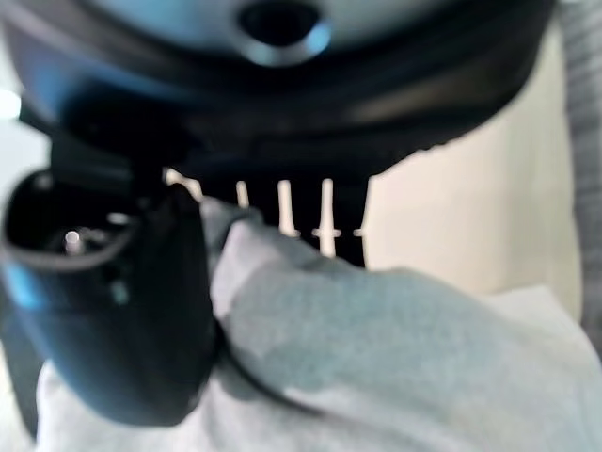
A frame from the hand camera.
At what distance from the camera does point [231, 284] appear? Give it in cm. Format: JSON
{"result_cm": 11}
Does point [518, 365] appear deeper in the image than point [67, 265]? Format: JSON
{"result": true}
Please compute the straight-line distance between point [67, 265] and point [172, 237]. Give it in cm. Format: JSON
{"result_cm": 2}
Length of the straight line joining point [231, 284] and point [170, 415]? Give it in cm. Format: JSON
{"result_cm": 5}
